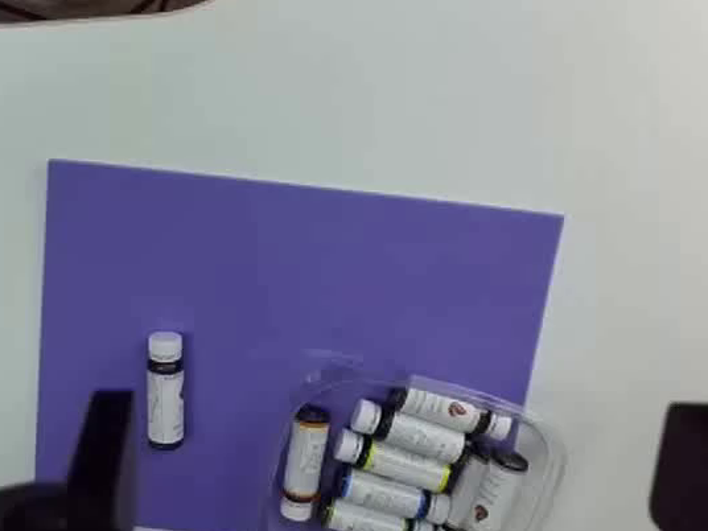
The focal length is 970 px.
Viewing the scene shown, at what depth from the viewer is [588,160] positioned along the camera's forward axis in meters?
0.627

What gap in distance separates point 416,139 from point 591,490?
0.914 feet

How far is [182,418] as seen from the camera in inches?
24.84

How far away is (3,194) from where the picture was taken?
0.593m

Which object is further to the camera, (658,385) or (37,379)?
(658,385)

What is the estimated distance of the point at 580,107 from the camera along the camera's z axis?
0.618 metres

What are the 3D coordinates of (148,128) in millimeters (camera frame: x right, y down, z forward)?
(-127, -85, 592)

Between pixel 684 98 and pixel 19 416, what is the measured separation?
0.471m

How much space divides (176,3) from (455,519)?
32.98 inches

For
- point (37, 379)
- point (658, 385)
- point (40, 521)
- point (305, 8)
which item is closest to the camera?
point (40, 521)

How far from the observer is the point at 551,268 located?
643 mm

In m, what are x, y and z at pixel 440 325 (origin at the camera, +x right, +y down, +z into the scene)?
(0.055, 0.040, 0.645)

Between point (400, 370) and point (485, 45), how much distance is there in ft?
0.693

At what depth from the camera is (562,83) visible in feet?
2.010

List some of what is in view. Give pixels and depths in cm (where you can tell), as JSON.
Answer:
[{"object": "purple sheet", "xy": [295, 250], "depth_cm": 62.1}, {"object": "clear plastic container", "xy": [538, 503]}]

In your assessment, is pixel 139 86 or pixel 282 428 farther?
pixel 282 428

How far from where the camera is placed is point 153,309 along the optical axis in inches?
24.53

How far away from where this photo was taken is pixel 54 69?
0.575 meters
